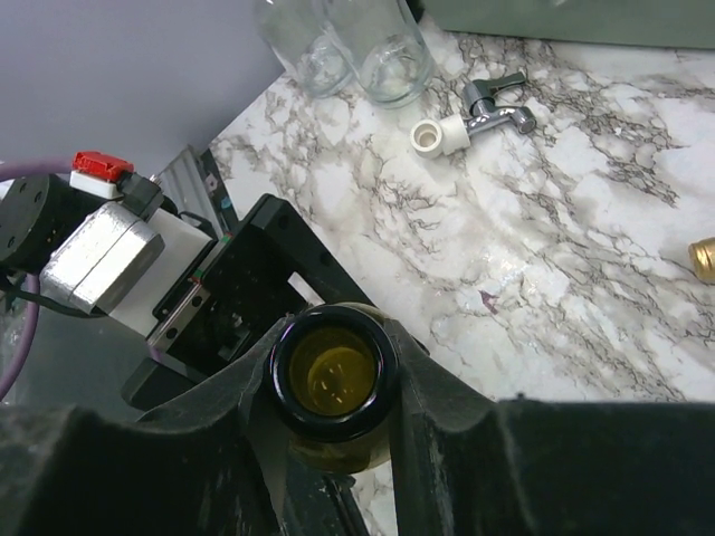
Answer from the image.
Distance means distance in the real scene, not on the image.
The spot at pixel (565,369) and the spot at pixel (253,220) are 11.1 in apart.
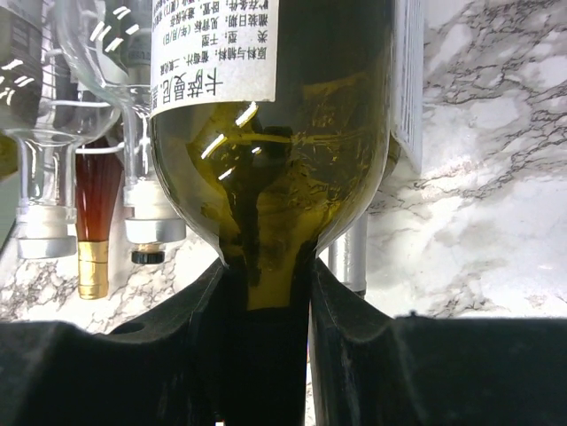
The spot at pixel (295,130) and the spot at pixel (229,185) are 0.8 in apart.
